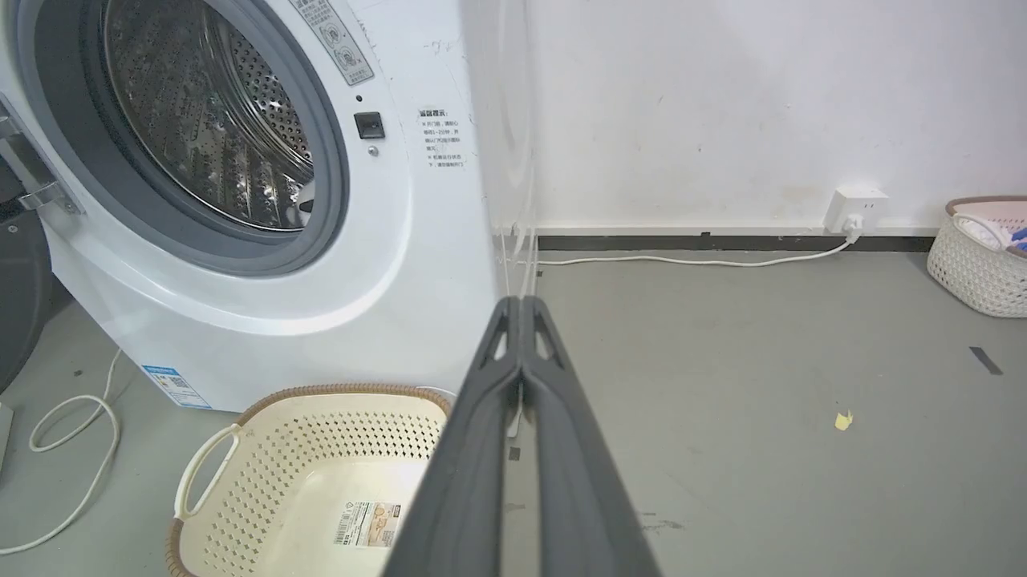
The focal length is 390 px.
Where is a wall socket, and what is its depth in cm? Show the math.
Pixel: (861, 201)
Edges: (828, 209), (886, 212)
Size in pixels = √((886 - 828)² + (212 - 209)²) = 58 px
True size ≈ 11.4 cm
Depth = focal length × true size / size in pixels = 390 × 11.4 / 58 = 76.7 cm
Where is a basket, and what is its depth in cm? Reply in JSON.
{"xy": [298, 514], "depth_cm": 53.5}
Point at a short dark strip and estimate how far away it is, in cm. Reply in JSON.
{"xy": [550, 243], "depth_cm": 97.5}
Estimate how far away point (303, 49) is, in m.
0.30
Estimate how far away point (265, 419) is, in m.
0.52
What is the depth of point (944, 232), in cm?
76.1
